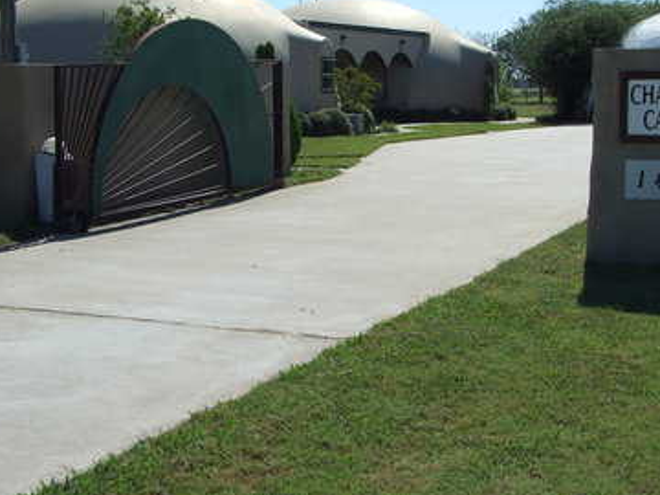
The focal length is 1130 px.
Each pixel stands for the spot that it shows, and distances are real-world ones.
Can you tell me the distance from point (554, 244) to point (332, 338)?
3989mm

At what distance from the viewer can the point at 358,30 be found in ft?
151

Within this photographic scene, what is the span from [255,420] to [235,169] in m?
10.9

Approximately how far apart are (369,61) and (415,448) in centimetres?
4449

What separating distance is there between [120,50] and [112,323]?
57.0ft

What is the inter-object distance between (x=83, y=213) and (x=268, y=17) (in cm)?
2674

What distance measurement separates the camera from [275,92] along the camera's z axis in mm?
18470

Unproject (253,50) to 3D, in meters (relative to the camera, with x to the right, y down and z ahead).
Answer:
(-2.40, -6.21, 35.36)

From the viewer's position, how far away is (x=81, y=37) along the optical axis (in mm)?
35044

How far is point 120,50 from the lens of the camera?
24135 millimetres

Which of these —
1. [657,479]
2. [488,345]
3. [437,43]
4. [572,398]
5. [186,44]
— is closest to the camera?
[657,479]

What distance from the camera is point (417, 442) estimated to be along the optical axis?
16.7 ft

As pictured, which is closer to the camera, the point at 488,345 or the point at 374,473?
the point at 374,473

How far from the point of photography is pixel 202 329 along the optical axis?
7.50 metres

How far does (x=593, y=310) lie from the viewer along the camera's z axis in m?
7.62

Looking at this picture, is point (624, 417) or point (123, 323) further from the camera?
point (123, 323)

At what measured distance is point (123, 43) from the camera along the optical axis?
24067 mm

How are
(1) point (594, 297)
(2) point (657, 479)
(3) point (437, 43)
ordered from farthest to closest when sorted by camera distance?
1. (3) point (437, 43)
2. (1) point (594, 297)
3. (2) point (657, 479)

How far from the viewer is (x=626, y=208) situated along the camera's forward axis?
9035mm

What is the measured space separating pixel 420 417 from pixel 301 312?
2638 millimetres

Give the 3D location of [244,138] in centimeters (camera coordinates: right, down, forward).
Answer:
(-124, -159, 1643)

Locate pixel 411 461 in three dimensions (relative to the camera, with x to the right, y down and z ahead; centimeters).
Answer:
(35, 92, 485)

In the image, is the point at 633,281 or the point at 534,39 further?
the point at 534,39
